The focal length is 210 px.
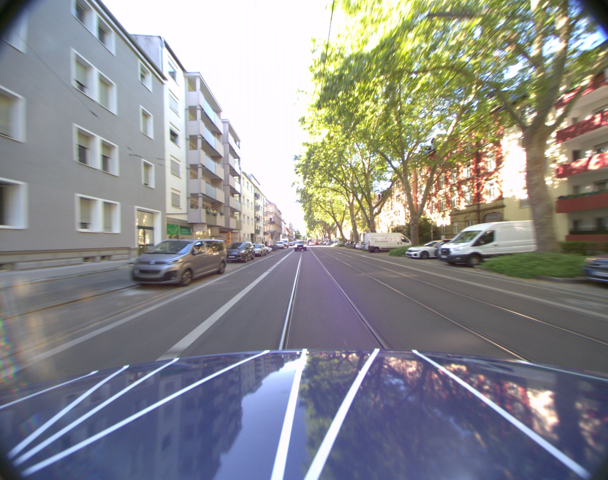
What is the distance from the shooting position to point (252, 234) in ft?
147

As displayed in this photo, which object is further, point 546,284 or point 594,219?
point 594,219

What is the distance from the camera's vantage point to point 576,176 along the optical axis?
1642 centimetres

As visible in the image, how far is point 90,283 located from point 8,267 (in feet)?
8.03

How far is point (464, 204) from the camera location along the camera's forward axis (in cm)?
2765

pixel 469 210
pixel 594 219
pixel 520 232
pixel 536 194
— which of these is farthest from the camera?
pixel 469 210

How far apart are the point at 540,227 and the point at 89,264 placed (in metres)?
21.4

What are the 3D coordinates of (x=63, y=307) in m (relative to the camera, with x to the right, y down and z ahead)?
(-6.68, 1.80, 5.90)

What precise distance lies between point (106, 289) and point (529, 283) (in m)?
15.8

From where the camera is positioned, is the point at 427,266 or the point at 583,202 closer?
the point at 427,266

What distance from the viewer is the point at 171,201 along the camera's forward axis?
17.9 metres

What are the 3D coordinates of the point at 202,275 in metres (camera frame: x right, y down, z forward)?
(-4.50, 1.46, 9.39)

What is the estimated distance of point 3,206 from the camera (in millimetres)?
8258

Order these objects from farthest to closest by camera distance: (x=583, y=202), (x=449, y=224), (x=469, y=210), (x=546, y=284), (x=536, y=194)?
(x=449, y=224) → (x=469, y=210) → (x=583, y=202) → (x=536, y=194) → (x=546, y=284)

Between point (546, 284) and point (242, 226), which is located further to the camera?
point (242, 226)

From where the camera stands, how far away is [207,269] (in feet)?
32.3

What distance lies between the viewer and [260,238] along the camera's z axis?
5221 cm

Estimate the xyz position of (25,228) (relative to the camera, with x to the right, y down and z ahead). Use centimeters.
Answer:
(-1084, -54, 826)

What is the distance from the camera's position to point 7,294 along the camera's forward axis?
6.96m

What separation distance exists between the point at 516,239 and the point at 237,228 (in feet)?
92.7

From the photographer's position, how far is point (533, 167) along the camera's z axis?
9.41m

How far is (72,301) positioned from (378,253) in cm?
2414

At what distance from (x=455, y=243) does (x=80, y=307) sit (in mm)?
16704
